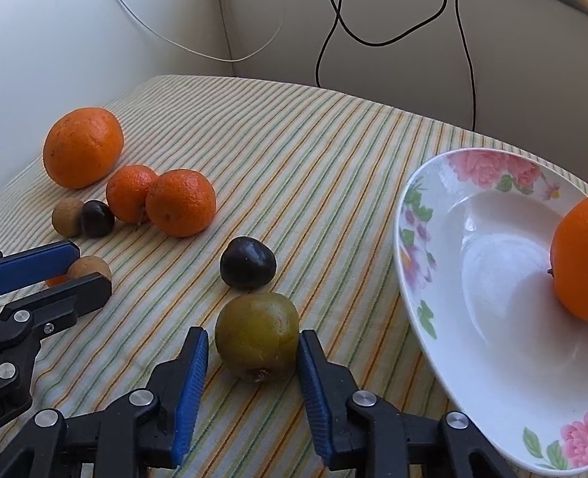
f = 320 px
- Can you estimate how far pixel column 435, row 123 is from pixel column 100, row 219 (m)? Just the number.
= 0.265
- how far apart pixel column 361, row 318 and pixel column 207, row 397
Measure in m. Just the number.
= 0.073
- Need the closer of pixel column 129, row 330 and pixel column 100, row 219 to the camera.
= pixel column 129, row 330
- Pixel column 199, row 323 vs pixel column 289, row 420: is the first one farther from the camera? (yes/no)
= Yes.
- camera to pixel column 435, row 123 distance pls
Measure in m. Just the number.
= 0.241
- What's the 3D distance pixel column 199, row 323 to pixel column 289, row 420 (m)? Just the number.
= 0.059
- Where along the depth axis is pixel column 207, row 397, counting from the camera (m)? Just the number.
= 0.110
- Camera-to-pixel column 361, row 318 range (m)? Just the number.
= 0.134
